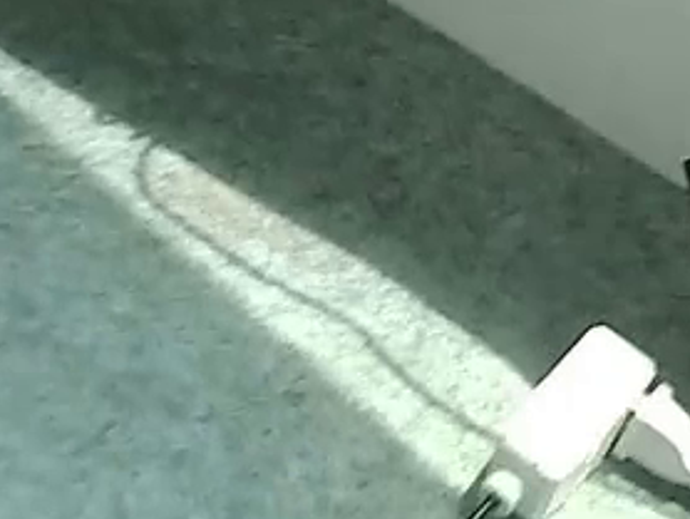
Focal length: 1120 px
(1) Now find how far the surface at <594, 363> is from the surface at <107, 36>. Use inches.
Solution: 8.7 inches
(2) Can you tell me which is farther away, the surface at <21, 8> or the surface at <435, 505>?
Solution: The surface at <21, 8>
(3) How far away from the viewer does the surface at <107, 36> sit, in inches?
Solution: 16.2 inches
